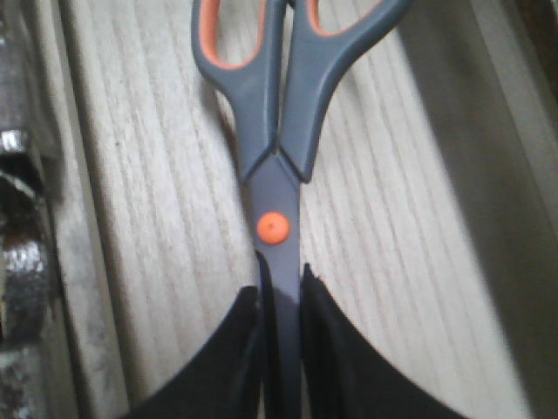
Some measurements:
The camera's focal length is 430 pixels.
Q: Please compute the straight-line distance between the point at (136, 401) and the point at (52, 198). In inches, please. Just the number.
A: 2.8
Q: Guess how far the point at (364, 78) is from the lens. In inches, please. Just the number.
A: 8.3
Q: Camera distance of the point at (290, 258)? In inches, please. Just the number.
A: 4.2
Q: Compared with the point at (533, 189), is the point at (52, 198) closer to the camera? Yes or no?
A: yes
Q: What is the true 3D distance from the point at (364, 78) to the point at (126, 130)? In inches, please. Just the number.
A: 4.6
